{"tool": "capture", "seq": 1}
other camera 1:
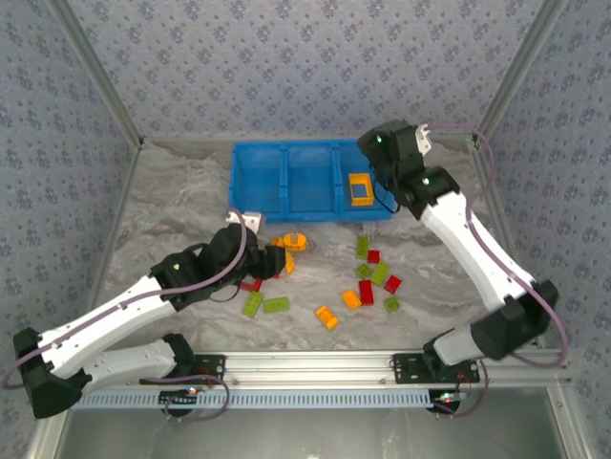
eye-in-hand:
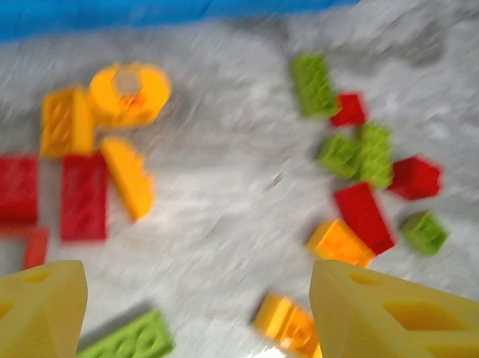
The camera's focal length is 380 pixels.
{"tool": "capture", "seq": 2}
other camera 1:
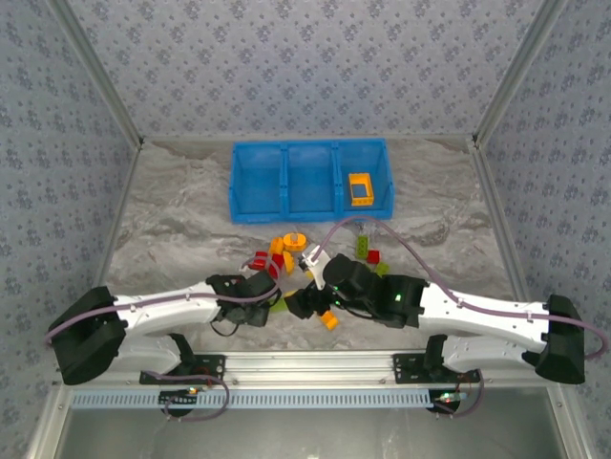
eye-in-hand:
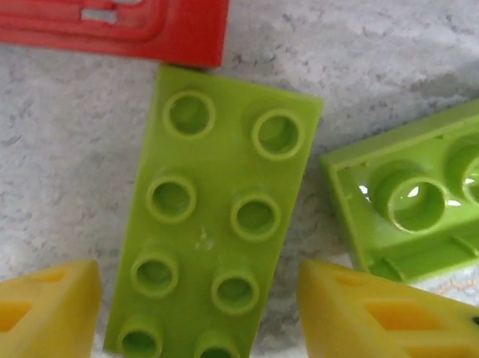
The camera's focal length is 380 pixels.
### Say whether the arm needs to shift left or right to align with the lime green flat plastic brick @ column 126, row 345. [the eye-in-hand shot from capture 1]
Left.

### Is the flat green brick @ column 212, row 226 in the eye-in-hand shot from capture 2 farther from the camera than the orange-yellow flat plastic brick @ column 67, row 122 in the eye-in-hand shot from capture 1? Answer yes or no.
No.

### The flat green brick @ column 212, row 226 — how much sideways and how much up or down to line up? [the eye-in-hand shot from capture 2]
Right by 0.3 cm, up by 2.4 cm.

